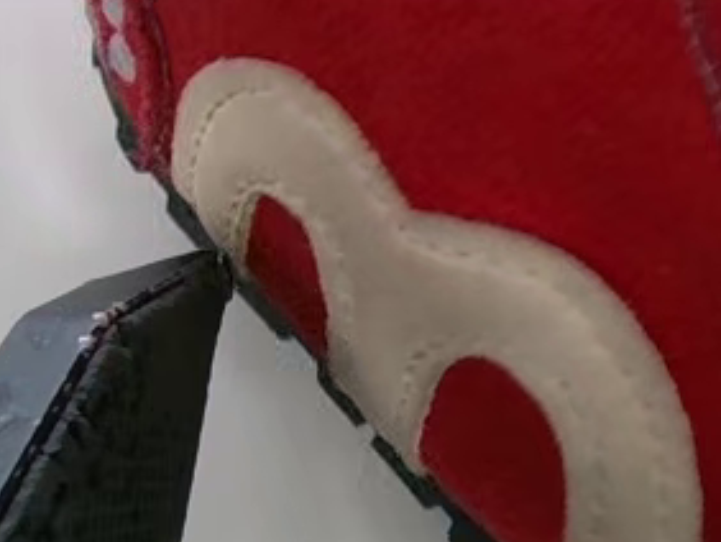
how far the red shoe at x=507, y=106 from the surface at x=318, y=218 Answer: 2.1 cm
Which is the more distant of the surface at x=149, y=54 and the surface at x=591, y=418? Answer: the surface at x=149, y=54
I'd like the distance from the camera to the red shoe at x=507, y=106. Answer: 7.2 cm
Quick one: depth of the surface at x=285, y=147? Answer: 8.5 cm
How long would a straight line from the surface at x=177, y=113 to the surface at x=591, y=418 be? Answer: 4.9 cm
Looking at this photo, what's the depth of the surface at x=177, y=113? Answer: 9.9 cm
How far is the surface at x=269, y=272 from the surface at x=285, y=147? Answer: 1.7 cm
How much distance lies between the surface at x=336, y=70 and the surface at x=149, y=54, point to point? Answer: 3.0 cm
